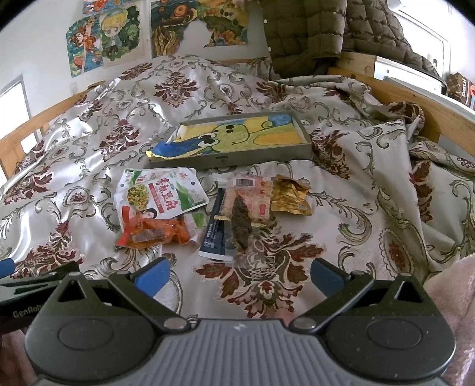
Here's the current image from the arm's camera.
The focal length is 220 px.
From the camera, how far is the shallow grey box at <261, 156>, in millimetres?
It's about 435 mm away.
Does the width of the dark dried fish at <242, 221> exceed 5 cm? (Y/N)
N
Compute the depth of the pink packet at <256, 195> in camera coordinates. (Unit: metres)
Looks like 0.343 m.
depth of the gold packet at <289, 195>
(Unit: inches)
Its depth is about 14.0 in.
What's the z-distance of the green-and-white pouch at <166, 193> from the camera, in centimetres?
Somewhere near 37.0 cm.
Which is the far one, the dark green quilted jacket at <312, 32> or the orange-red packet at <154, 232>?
The dark green quilted jacket, I'd say.
